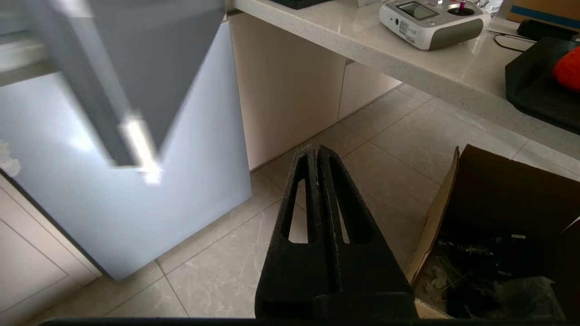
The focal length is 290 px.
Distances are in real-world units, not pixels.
The distance of the spot at (519,164) from the spot at (219,141) is about 38.6 inches.
Straight-line distance, the spot at (196,195) to the spot at (514,232): 47.2 inches.
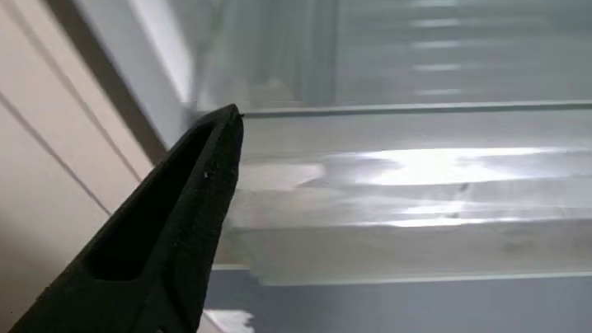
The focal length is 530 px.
The distance of the spot at (86,156) from the spot at (152,14) is about 7.2 inches.
Straight-line distance, the spot at (18,250) to the spot at (43,115): 10.0 inches.
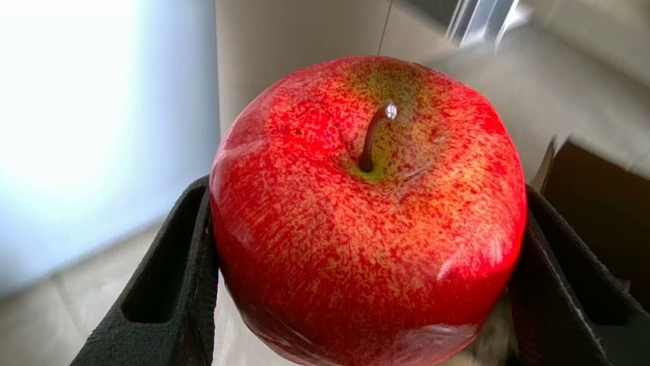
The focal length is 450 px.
The distance of the spot at (480,62) from the spot at (535,3) is about 62.7 inches.
Straight-line distance, the spot at (24,69) to the spot at (361,41): 36.1 inches.
